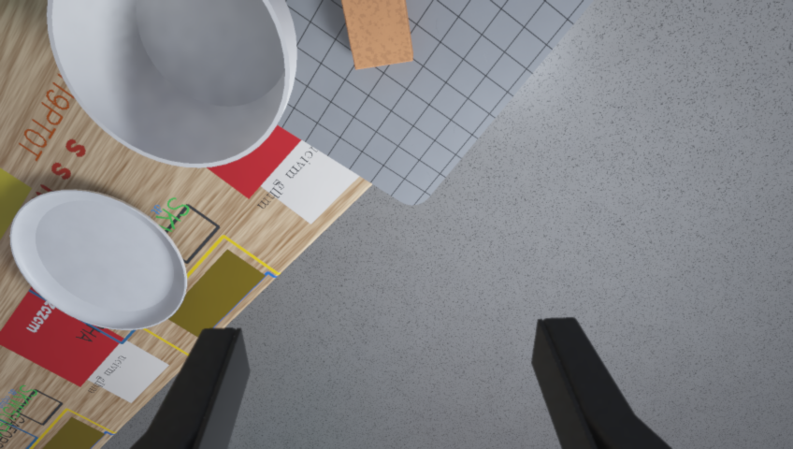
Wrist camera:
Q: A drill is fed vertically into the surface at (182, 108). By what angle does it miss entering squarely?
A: 75 degrees
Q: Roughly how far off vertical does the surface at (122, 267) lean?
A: 90 degrees
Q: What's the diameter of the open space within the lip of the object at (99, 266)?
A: 0.16 metres
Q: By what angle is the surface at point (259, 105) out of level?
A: 74 degrees
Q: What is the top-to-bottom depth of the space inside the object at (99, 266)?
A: 0.01 metres
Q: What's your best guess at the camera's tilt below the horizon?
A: 58 degrees
